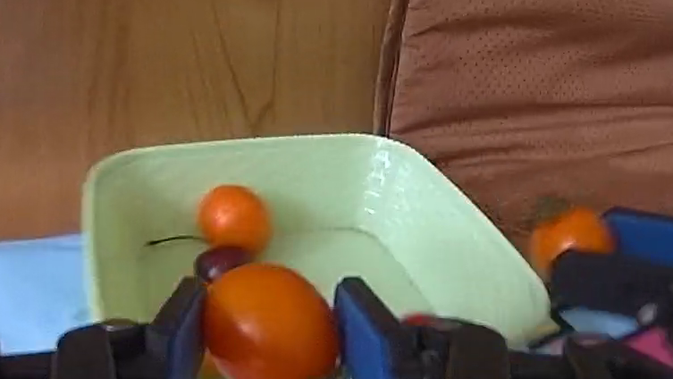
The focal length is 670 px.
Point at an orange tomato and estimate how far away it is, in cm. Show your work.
Location: (272, 337)
Edge pixels: (218, 364), (319, 295)
Size in pixels = sqrt((319 - 218)^2 + (364 - 295)^2) = 122 px
Actual size: about 2.7 cm
Depth = focal length * actual size / size in pixels = 670 * 2.7 / 122 = 14.8 cm
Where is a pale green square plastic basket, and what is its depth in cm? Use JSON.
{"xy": [356, 204], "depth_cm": 36.3}
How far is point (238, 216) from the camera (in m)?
0.319
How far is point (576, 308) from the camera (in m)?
0.184
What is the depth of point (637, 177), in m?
0.429
